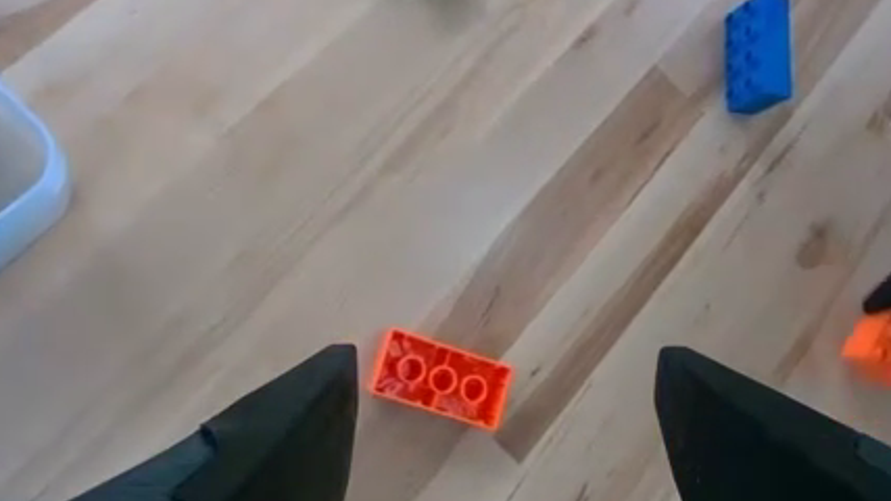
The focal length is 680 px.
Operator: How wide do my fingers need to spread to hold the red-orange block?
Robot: Approx. 1.3 in.
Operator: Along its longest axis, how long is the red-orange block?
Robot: Approx. 2.6 in.
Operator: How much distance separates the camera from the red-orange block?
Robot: Approx. 12.7 in.
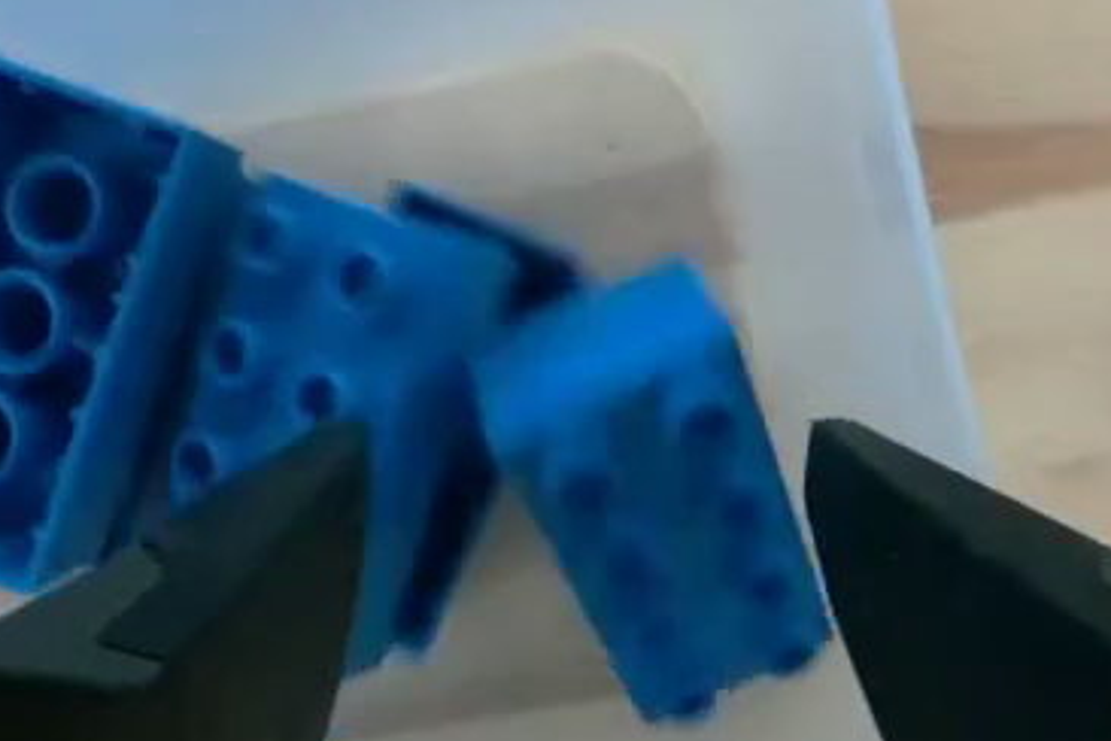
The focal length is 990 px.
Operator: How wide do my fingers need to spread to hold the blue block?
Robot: Approx. 1.1 in.
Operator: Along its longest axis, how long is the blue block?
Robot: Approx. 2.1 in.
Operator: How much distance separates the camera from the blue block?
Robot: Approx. 4.6 in.
